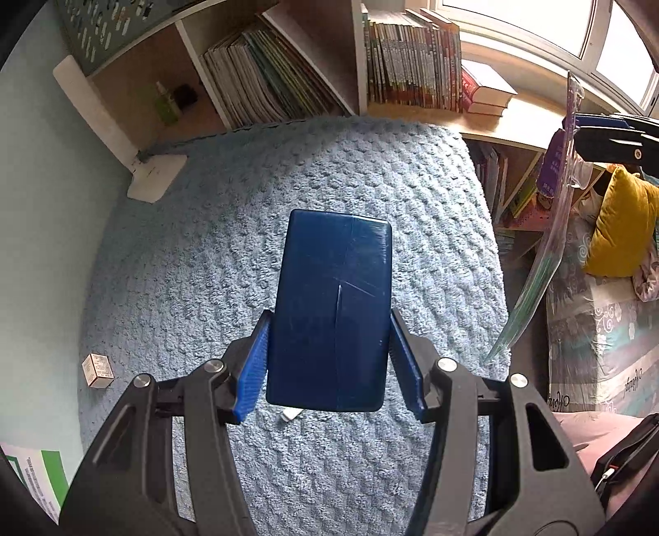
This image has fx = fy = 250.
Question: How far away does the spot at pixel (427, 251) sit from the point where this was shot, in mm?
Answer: 292 mm

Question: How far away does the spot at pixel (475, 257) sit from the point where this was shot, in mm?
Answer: 279 mm

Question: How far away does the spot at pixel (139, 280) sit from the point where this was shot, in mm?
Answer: 330 mm

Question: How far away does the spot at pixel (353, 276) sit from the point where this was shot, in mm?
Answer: 112 mm

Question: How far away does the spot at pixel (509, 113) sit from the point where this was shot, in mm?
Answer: 417 mm

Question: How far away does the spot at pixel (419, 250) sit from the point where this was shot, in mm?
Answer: 294 mm

